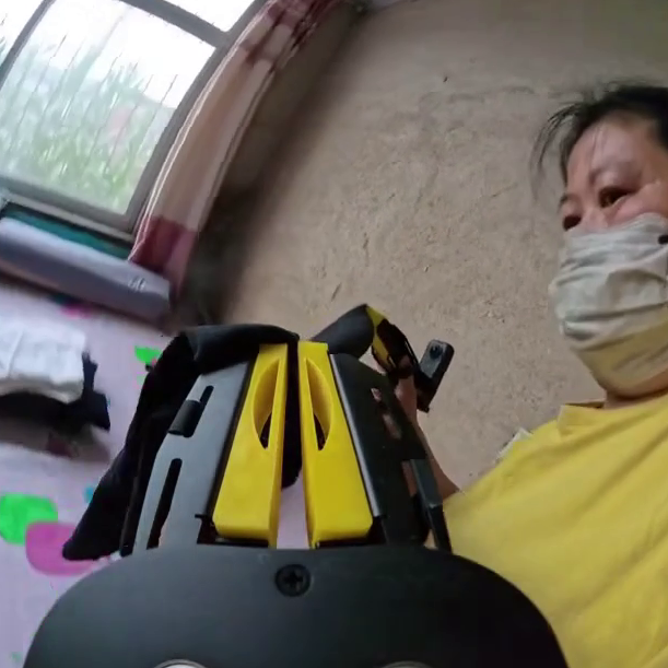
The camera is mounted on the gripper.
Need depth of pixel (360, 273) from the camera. 1113mm
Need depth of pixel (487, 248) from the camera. 818mm
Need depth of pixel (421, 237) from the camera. 970mm
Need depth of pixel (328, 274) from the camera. 1219mm
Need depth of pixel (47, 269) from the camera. 977mm
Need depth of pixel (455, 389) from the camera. 807mm
